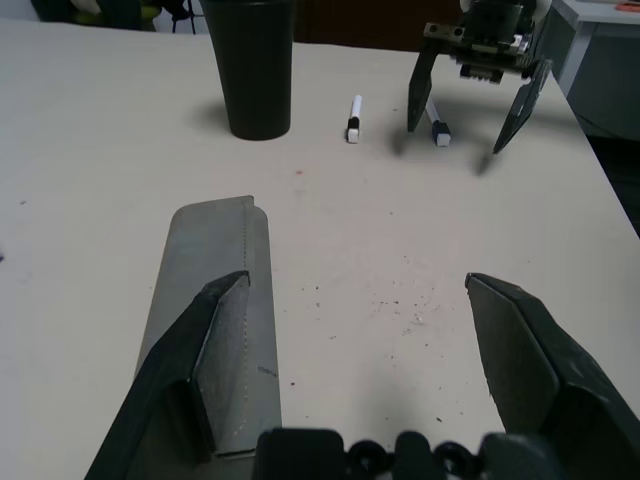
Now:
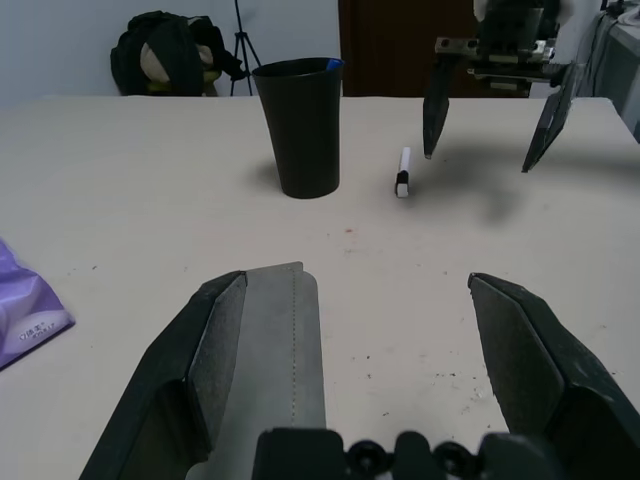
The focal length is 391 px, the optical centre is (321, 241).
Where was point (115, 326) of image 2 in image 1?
[52, 261]
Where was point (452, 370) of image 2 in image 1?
[395, 299]
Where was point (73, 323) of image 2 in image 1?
[2, 258]
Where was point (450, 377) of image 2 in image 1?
[393, 304]
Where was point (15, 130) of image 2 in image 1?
out of view
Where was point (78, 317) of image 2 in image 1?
[7, 252]
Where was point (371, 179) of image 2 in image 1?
[322, 124]
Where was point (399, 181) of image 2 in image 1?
[350, 127]
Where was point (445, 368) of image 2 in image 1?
[389, 297]
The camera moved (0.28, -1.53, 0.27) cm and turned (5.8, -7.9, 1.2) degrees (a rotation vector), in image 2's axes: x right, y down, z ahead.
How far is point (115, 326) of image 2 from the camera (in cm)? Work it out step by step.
Same point in image 1: (52, 261)
Lens distortion: small
Corrected for the turn = (52, 261) rotated by (-5.8, 7.9, -1.2) degrees = (124, 303)
Parallax in y = 303 - 326 = -23 px
Pixels from centre = 303 - 241 = 62 px
Depth = (focal length * move down - pixels from centre * move ahead) / parallax = (391 * (-1.53) - 62 * 0.27) / (-23) = (-598.23 - 16.74) / (-23) = -614.97 / (-23) = 26.7 cm
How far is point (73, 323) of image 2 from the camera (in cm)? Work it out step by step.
Same point in image 1: (2, 258)
Lens distortion: too large to triangulate
Estimated depth ≈ 26.3 cm
